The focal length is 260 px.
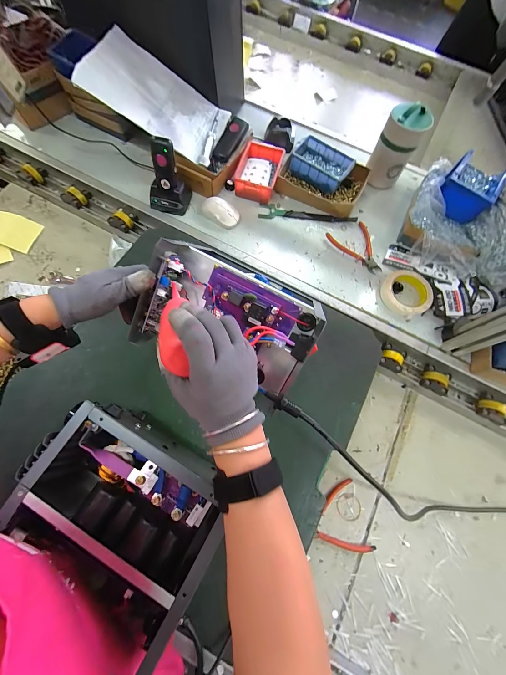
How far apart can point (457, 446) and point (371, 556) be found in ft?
0.992

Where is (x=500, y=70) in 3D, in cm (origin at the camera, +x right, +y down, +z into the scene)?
(20.3, -21.8, 21.3)

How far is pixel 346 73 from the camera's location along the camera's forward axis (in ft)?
3.363

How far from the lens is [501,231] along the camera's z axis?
0.543 m

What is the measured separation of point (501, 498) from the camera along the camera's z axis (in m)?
0.538

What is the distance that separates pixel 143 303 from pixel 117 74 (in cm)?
55.9

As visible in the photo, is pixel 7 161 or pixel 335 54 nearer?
pixel 7 161

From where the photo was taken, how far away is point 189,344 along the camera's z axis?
0.209 metres

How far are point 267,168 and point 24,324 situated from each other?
0.631 metres

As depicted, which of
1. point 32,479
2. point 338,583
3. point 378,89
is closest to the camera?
point 32,479

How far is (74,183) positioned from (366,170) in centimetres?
75.0

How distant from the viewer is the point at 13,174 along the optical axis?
675 mm

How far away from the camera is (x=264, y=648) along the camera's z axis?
6.96 inches

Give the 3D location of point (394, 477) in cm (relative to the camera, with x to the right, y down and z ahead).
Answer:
(29.6, 29.2, 54.5)

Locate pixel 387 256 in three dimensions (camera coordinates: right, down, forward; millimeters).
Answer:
(325, -197, 631)

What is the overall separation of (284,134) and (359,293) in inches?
19.43

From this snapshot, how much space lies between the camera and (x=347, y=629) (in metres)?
0.453

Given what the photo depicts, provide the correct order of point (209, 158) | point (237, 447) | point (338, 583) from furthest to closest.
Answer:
point (209, 158), point (338, 583), point (237, 447)

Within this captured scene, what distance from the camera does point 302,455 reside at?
1.588 feet

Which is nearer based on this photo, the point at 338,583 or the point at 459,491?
the point at 338,583

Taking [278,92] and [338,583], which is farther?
[278,92]

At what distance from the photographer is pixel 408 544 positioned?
0.503 m

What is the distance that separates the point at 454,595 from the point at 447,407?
1.133 ft
